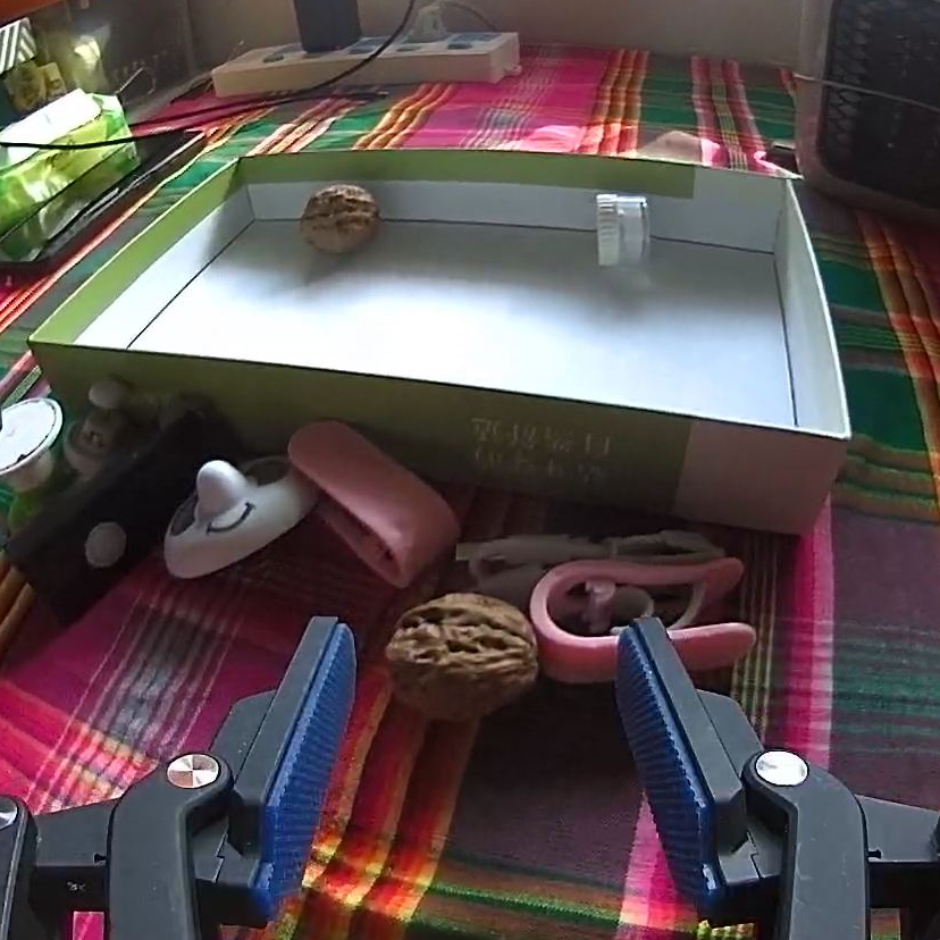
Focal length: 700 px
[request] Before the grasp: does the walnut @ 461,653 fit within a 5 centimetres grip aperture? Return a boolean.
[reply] true
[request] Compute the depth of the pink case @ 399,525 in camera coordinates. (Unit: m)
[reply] 0.154 metres
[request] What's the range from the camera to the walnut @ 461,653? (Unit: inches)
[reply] 5.1 inches
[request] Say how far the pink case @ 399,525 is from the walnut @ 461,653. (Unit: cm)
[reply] 3.7 centimetres
